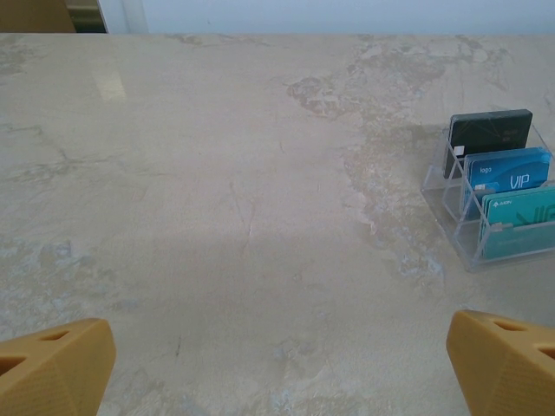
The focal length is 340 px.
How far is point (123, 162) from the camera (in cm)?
34.2
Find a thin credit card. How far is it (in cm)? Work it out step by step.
Location: (517, 210)
Endpoints: (519, 191), (519, 253)
Apparent size = 253 − 191 = 62 px
True size ≈ 5.7 cm
Depth = focal length × true size / apparent size = 340 × 5.7 / 62 = 31.3 cm
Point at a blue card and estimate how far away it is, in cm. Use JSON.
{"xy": [494, 172], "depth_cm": 30.1}
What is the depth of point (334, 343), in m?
0.26
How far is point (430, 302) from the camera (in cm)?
28.1
